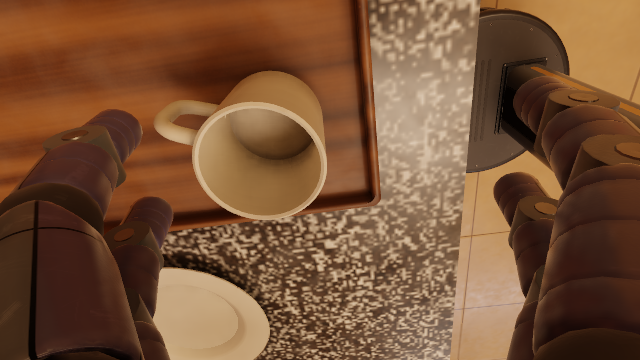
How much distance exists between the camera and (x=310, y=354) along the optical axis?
1.662 ft

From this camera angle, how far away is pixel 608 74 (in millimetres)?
1409

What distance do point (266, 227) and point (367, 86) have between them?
19.4 centimetres

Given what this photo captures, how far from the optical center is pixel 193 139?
228 mm

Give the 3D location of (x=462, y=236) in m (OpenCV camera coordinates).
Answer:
(0.787, 0.312, 1.864)

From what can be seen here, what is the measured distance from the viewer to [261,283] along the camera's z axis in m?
0.43

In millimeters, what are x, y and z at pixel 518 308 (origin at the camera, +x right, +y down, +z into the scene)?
(1284, 831, 2183)

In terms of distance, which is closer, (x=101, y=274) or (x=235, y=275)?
(x=101, y=274)

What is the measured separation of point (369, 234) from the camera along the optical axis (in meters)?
0.39

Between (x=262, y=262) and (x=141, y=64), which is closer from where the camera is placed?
(x=141, y=64)

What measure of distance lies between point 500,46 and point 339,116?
105.4 centimetres

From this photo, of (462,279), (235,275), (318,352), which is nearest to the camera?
(235,275)

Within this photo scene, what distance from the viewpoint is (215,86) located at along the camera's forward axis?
0.29 metres

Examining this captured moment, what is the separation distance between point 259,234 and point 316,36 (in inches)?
8.71

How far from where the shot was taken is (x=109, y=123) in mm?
128

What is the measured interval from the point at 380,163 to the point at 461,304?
7.109 ft

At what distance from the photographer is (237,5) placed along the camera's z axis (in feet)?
0.84

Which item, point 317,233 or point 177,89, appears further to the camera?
point 317,233

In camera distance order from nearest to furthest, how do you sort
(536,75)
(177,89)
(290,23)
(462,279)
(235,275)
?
(290,23)
(177,89)
(235,275)
(536,75)
(462,279)

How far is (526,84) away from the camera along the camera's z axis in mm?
134

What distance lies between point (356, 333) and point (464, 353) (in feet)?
7.96

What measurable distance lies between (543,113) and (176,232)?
0.37 metres

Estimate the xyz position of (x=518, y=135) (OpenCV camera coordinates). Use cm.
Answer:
(65.5, -14.7, 111.3)
